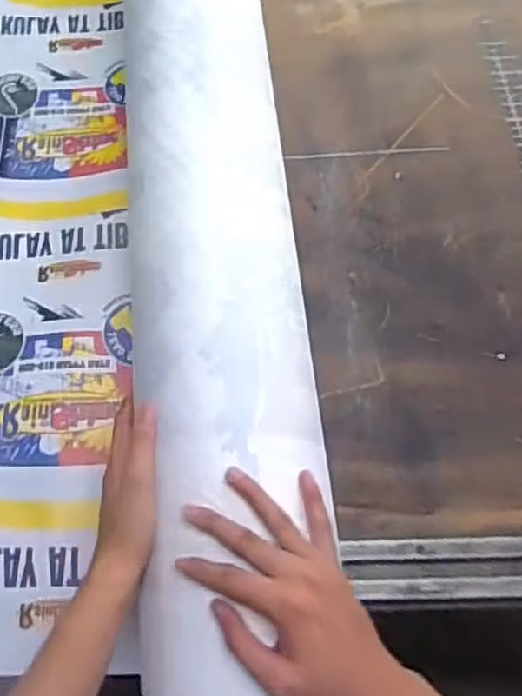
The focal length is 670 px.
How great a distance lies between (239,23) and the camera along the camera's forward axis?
0.74 metres

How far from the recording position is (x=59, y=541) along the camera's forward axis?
0.70 m

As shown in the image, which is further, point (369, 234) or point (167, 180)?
point (369, 234)

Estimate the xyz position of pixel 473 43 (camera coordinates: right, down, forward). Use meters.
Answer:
(0.290, -0.428, 0.941)

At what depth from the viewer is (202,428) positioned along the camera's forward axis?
1.893ft

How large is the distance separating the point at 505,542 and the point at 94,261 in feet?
1.67

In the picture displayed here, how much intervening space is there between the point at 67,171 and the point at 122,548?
0.48m

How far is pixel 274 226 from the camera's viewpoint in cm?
66.9

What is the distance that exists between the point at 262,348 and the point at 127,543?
0.19 meters

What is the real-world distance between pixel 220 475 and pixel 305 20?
0.69m

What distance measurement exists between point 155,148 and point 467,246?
0.42m

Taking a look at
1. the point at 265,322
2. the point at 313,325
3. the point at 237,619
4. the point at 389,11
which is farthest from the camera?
the point at 389,11

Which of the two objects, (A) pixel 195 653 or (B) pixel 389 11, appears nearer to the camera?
(A) pixel 195 653

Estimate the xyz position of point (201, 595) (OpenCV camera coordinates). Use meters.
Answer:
(-0.051, 0.175, 0.550)

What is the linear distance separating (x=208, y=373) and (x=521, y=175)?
1.782 ft

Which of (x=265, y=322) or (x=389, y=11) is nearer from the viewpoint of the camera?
(x=265, y=322)

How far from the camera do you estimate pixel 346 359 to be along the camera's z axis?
801mm

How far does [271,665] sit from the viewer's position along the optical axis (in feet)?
1.70

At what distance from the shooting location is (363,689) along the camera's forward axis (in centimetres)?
53.3

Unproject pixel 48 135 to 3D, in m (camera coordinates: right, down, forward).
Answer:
(-0.286, -0.286, 0.836)

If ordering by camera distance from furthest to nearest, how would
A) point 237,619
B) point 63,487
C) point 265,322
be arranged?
point 63,487
point 265,322
point 237,619

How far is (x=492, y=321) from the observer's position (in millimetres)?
840

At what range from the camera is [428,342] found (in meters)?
0.82
